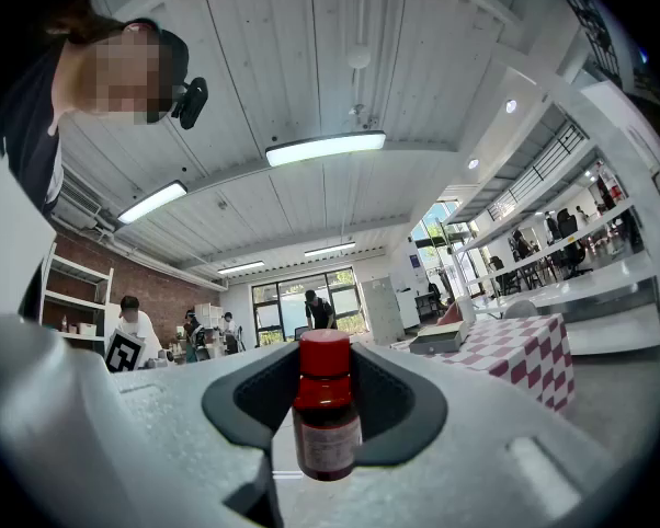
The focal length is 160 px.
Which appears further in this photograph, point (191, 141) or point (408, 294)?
point (408, 294)

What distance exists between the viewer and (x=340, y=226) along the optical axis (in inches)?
142.69

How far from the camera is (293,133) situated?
4.907 ft

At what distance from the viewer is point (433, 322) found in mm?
4051

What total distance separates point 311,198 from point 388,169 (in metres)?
1.312

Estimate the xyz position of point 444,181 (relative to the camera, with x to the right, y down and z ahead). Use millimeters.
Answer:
(1941, -1393, 2307)

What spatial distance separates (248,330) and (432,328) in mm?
5222

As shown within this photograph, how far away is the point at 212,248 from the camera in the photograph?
10.635ft

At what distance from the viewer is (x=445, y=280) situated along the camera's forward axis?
17.163 feet

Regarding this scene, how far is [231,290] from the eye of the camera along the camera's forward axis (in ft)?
16.471

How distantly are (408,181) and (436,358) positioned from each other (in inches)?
113.74

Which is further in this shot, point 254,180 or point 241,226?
point 241,226

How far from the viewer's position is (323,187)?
243.2 cm

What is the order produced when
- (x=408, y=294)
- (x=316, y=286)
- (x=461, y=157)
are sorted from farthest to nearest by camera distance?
(x=316, y=286) > (x=408, y=294) > (x=461, y=157)

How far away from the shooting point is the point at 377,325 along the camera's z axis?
434.7 centimetres

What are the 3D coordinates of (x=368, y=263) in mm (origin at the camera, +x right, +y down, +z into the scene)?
(1273, -17, 5336)

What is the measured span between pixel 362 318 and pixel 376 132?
4.590 m

